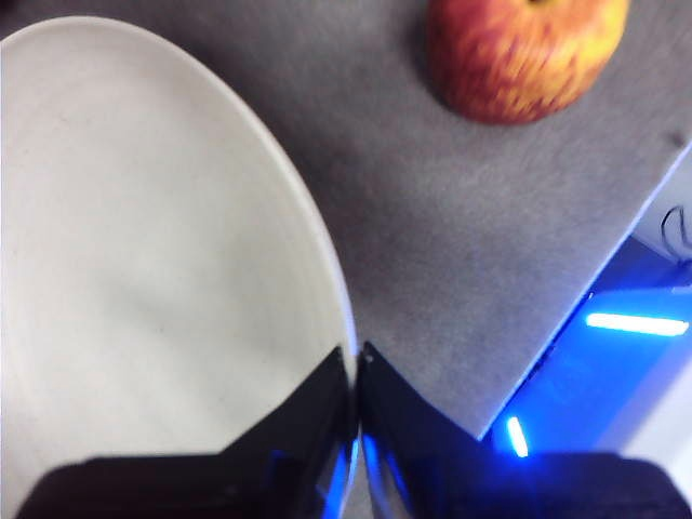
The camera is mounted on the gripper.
(1) The cream plate at (x=141, y=271) — depth in inches? Tell me briefly. If something is missing from the image, reply "none".
Solution: The cream plate at (x=141, y=271) sits 7.2 inches from the camera.
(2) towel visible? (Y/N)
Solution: N
(3) For this image, determine the depth of the apple. Measure in inches. Use a full sentence. If something is missing from the image, reply "none".
Solution: The apple has a depth from the camera of 6.4 inches.
